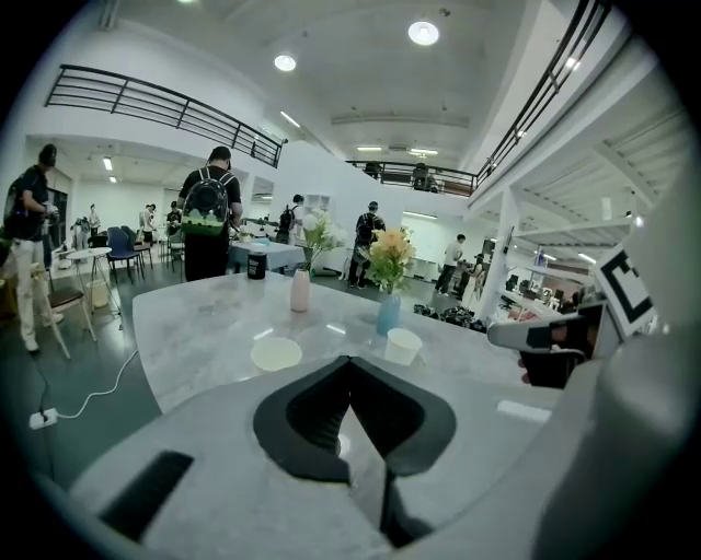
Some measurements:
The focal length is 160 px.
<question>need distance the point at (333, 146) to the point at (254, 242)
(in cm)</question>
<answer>614.7 centimeters</answer>
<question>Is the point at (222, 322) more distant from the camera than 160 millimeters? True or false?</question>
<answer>true</answer>
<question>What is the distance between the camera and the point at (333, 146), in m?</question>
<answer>5.536 meters</answer>
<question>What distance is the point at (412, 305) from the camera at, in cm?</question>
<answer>295.8 centimeters</answer>
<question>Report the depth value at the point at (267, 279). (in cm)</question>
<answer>72.3 centimeters</answer>
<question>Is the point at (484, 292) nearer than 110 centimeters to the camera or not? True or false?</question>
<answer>false</answer>
